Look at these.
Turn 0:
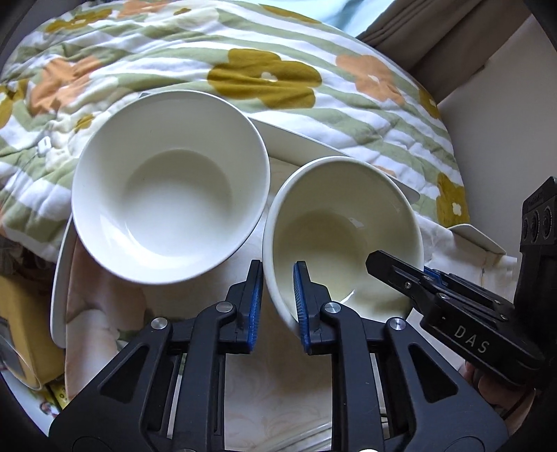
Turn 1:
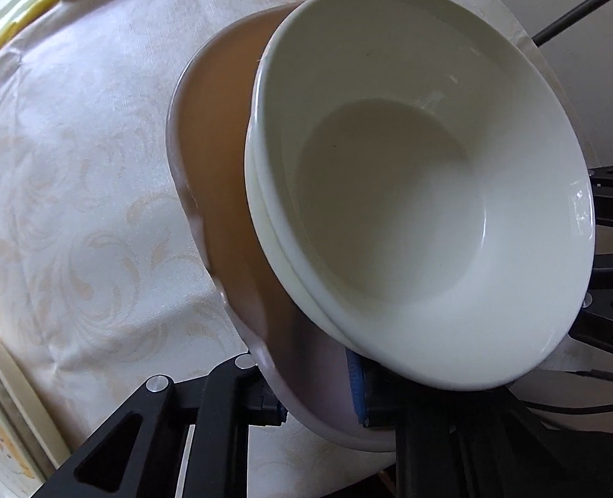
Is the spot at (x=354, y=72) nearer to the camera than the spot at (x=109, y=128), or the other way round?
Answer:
spot at (x=354, y=72)
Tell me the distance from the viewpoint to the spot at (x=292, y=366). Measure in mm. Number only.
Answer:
73
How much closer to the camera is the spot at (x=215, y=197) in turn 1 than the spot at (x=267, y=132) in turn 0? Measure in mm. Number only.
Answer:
84
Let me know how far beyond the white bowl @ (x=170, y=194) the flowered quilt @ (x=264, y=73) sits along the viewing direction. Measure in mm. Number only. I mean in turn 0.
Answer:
305
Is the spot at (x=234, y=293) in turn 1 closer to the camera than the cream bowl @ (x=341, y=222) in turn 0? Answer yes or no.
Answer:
Yes
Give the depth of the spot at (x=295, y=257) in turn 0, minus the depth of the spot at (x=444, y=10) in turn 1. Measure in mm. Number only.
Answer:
84
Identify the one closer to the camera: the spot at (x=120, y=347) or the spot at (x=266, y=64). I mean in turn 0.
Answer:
spot at (x=120, y=347)
